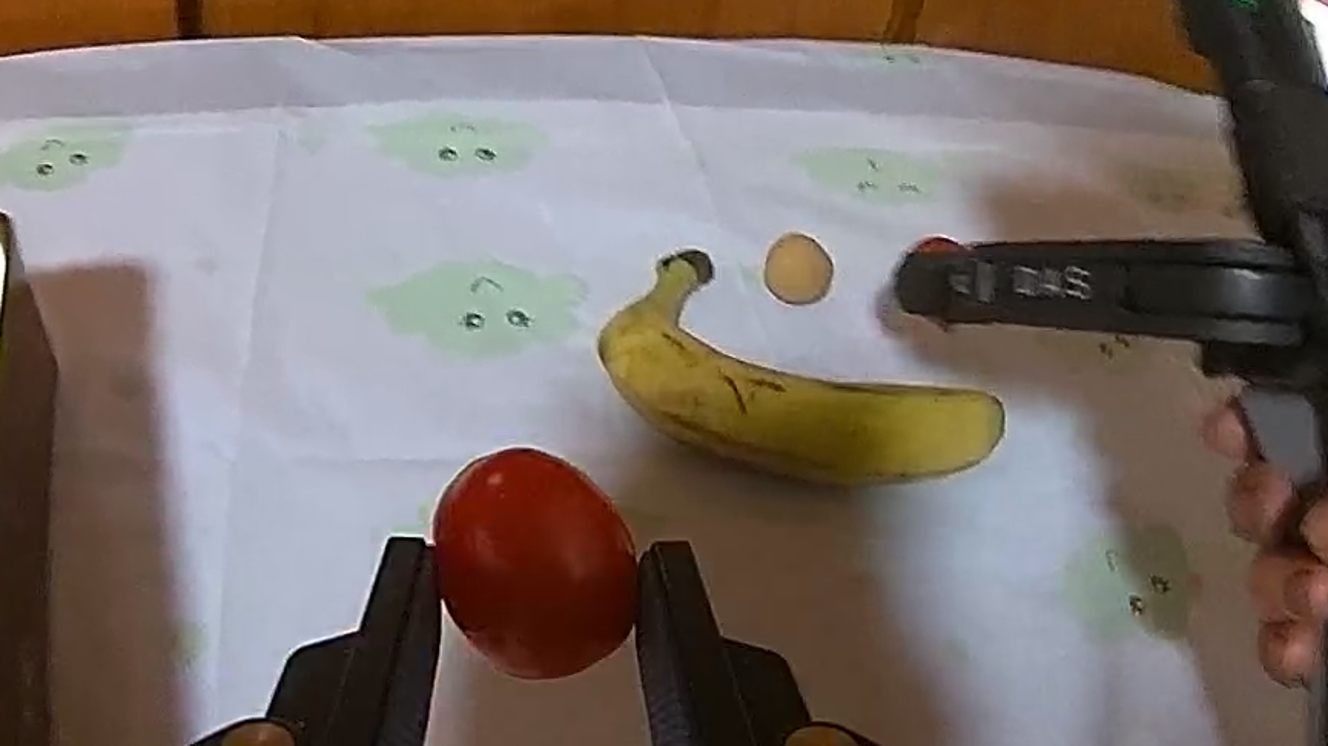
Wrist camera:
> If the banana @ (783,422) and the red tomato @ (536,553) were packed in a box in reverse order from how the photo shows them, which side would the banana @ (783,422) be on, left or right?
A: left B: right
A
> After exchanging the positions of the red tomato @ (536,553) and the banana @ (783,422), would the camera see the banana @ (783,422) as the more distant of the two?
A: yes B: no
B
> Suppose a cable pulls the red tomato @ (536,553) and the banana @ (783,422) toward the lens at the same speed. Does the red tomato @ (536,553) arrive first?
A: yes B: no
A
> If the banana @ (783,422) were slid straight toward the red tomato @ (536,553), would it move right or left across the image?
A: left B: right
A
